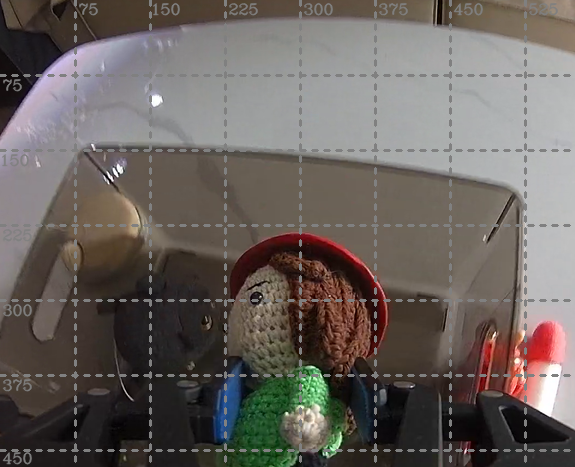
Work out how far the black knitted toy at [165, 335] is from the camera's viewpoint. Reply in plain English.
The black knitted toy at [165, 335] is at a depth of 11 inches.
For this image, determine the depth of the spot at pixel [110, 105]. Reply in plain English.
The spot at pixel [110, 105] lies at roughly 21 inches from the camera.
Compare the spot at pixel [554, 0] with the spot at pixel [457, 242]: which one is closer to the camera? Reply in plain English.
In this photo, of the spot at pixel [554, 0] and the spot at pixel [457, 242], the one closer to the camera is the spot at pixel [457, 242].
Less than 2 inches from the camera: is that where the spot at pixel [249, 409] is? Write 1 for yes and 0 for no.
0
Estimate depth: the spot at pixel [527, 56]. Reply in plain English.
The spot at pixel [527, 56] sits 17 inches from the camera.
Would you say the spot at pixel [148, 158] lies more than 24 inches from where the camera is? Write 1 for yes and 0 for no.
0
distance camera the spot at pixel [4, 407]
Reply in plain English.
From where the picture was taken, the spot at pixel [4, 407] is about 6 inches away.
